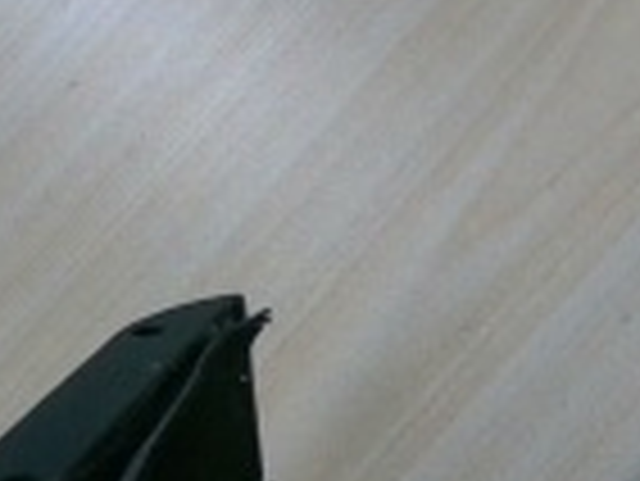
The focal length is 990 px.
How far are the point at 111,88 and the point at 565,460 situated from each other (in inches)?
5.56

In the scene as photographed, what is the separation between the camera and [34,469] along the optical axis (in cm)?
7.2

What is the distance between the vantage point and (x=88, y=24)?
24.7 cm

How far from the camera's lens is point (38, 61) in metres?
0.251

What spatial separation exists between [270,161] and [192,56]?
1.62 inches

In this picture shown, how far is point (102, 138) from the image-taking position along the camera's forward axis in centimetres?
22.2

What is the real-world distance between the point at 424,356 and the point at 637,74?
55mm

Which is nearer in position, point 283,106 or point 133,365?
point 133,365

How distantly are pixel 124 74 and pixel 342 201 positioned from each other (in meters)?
0.077

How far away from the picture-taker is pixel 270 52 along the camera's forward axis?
20.5cm

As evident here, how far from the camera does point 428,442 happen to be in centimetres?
14.1

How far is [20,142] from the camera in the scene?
23.8cm

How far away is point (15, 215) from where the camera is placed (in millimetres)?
226

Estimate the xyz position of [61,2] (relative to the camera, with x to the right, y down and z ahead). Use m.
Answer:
(-0.060, -0.057, 0.260)

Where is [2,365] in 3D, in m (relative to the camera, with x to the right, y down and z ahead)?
(-0.059, 0.024, 0.205)

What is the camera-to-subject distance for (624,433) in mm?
124

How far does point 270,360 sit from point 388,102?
50mm

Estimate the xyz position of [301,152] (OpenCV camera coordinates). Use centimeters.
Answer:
(-0.2, -1.6, 18.5)

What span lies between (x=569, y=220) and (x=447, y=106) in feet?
0.118
